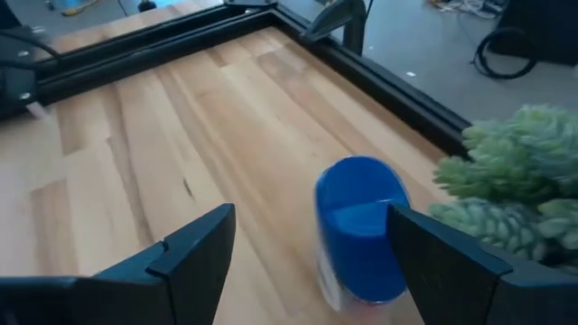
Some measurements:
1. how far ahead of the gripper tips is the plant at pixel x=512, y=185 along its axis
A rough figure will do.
0.01 metres
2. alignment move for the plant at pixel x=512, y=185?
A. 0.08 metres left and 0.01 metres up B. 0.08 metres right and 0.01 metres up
B
